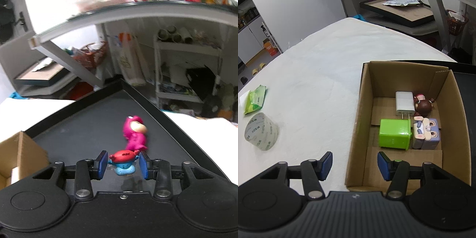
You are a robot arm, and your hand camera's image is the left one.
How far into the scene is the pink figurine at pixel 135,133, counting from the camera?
Approx. 22.3 centimeters
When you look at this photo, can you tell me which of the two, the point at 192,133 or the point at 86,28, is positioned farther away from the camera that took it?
The point at 86,28
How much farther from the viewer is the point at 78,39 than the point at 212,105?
Approx. 25.7 centimeters
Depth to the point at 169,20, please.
Approx. 49.2 centimeters
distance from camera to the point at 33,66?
Approx. 74.1 centimeters
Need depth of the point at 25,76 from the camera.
Approx. 65.8 centimeters
